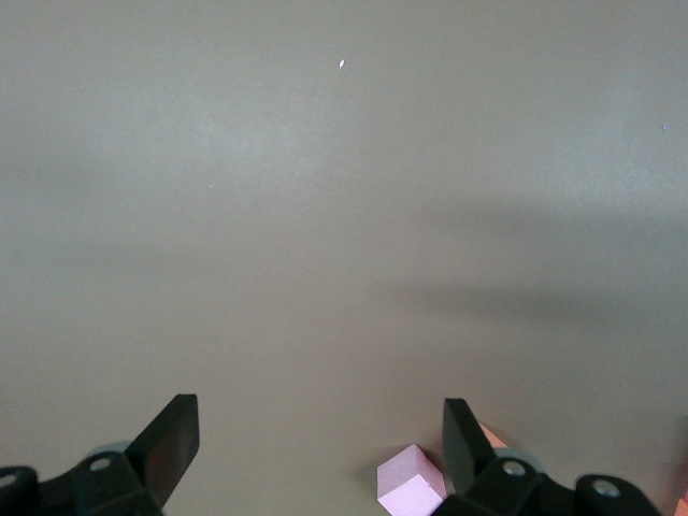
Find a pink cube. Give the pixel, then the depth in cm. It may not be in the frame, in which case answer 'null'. x=411, y=481, 49.2cm
